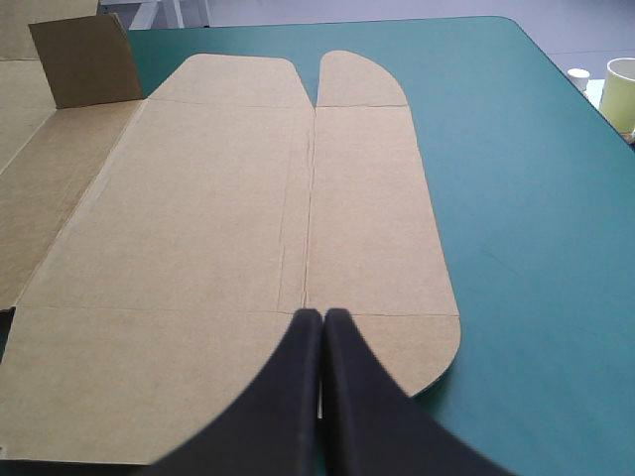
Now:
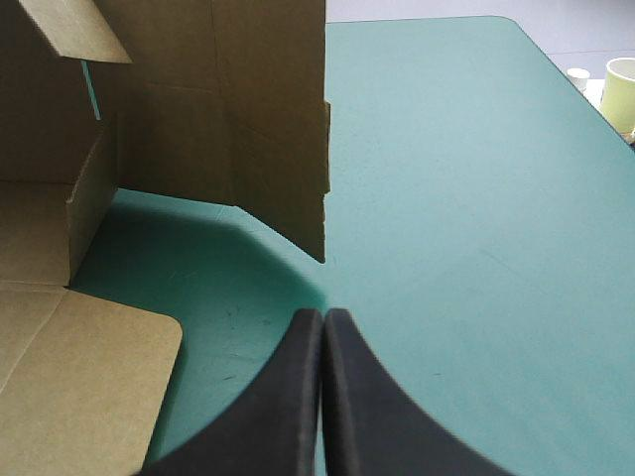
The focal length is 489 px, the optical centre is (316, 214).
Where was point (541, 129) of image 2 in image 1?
[541, 129]
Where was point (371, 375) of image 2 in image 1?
on the gripper
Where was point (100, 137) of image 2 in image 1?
moved
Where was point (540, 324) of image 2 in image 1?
[540, 324]
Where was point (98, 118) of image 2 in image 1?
moved
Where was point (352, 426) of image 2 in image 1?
on the gripper
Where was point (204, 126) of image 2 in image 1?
moved
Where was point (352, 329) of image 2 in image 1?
on the gripper
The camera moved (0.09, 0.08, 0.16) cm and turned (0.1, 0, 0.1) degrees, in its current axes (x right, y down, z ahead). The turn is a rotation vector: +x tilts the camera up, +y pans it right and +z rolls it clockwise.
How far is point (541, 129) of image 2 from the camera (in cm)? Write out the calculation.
Match in image 1: (541, 129)
Lens distortion: small
Without the rotation = (541, 129) rotated by (-0.1, 0, -0.1) degrees = (541, 129)
Shift in x = 541 - 541 = 0 px, too small to triangulate
Estimated depth ≈ 48.3 cm
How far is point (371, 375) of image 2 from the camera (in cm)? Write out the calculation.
Match in image 1: it moves with the camera, so can't triangulate
Estimated depth ≈ 8.8 cm
